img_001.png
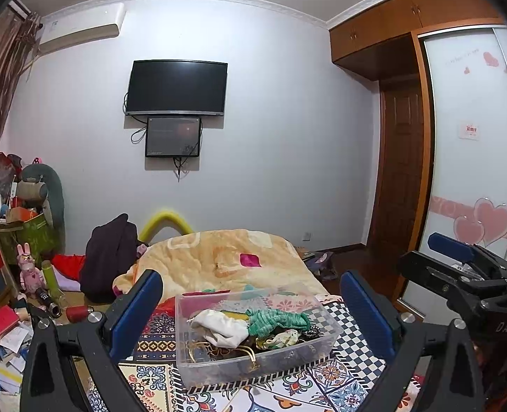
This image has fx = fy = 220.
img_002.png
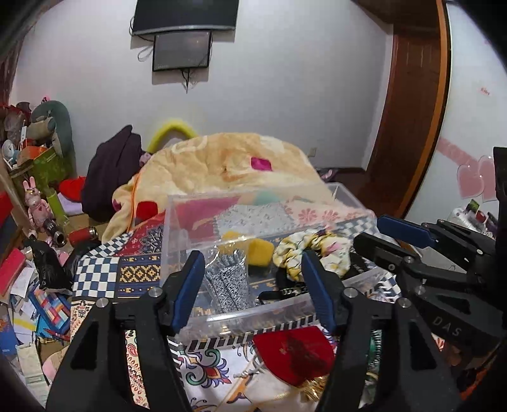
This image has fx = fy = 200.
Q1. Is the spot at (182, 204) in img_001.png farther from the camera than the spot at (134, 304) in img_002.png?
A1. Yes

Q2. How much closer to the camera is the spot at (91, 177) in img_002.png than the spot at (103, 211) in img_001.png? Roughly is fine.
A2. 3ft

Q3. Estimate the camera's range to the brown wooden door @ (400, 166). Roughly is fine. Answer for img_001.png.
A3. 6ft

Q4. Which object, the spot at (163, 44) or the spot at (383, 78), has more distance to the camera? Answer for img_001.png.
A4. The spot at (383, 78)

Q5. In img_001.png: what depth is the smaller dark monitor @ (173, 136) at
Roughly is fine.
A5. 5ft

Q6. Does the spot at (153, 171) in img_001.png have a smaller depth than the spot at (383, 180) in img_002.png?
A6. Yes

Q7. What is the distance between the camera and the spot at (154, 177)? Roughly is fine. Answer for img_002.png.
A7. 2ft

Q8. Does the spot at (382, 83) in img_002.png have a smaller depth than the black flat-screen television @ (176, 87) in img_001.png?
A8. No

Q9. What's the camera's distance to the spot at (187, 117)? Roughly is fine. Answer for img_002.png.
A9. 4ft

